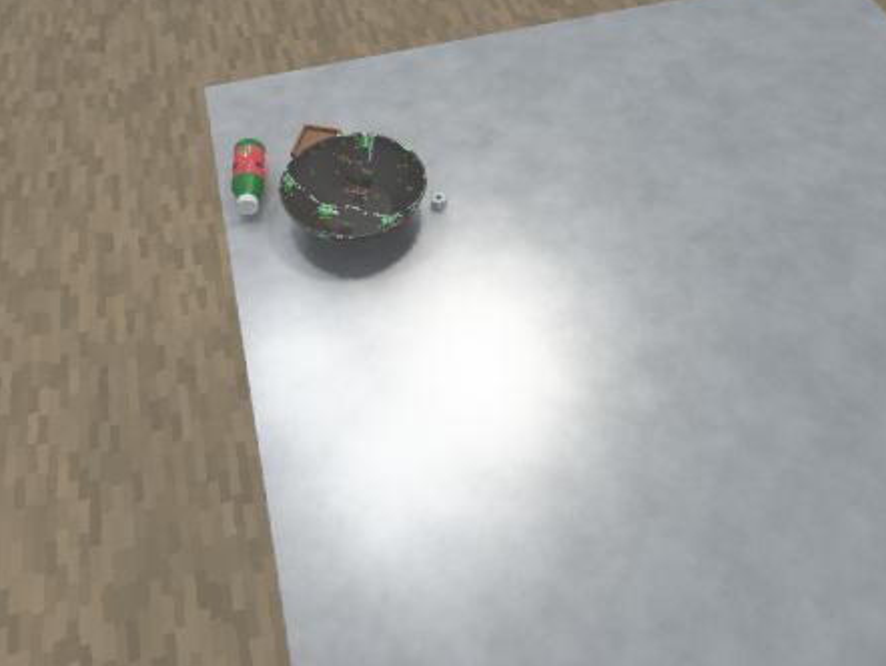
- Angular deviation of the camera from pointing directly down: 35 deg
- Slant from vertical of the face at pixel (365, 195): 89 deg
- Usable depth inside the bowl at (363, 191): 0.055m
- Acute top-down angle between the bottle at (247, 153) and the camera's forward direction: 6 deg
